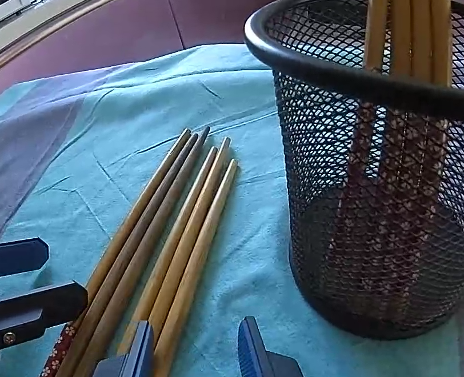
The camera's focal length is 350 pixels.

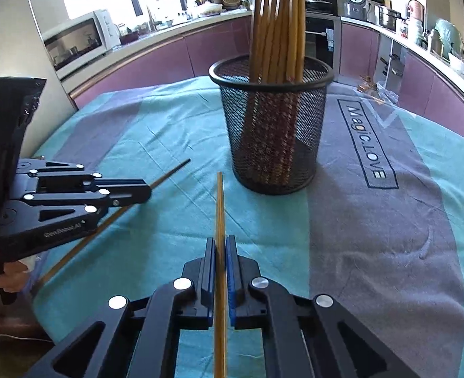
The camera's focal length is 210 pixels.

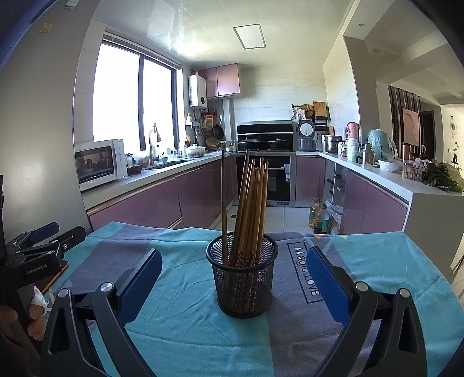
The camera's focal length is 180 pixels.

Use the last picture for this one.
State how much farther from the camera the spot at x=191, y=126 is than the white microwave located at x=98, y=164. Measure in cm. 163.0
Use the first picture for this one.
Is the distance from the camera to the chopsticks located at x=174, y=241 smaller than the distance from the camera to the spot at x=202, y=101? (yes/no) yes
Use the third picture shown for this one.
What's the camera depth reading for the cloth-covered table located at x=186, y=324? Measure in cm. 19.4
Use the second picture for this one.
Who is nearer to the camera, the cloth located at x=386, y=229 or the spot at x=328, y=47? cloth located at x=386, y=229
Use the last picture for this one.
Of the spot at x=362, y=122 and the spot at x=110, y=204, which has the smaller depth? spot at x=110, y=204
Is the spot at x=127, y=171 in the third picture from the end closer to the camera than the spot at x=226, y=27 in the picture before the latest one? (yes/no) yes
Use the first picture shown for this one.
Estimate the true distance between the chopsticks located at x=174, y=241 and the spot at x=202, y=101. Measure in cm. 12.4
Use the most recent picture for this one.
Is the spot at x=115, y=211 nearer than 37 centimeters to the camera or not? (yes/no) no
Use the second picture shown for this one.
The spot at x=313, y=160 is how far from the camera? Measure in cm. 16.0
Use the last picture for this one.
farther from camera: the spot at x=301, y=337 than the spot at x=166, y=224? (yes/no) no
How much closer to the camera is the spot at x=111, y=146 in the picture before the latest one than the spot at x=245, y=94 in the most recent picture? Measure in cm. 235.9
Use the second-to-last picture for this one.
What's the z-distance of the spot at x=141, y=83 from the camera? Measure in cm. 75.8
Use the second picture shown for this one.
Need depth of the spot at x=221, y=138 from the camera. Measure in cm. 23.1
